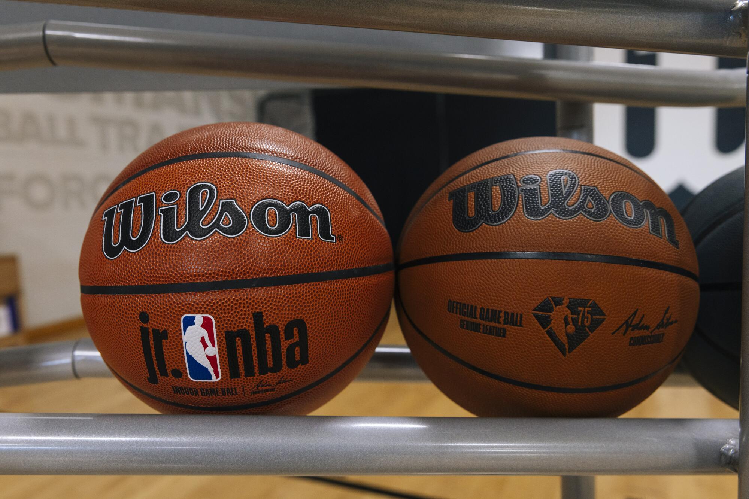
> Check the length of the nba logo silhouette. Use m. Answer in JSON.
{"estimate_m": 0.053}
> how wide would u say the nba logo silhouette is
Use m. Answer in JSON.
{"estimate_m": 0.024}
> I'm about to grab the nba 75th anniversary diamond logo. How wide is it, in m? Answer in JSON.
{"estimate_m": 0.055}
